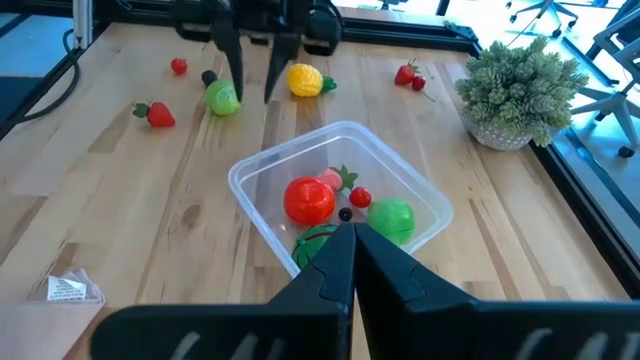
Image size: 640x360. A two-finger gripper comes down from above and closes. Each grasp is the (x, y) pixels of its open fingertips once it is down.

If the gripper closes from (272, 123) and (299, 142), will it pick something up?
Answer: No

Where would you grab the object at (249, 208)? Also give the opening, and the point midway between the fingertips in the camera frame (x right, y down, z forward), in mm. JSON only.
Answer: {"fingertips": [[301, 129], [317, 156]], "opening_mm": 57, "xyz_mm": [-24, -53, 452]}

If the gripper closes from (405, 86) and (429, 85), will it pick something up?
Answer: Yes

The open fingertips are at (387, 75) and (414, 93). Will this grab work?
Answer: No

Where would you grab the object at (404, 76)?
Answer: [[395, 69], [423, 93]]

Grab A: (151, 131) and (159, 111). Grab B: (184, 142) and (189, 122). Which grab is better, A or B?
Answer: A

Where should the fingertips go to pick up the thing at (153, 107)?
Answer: [[130, 117], [180, 123]]

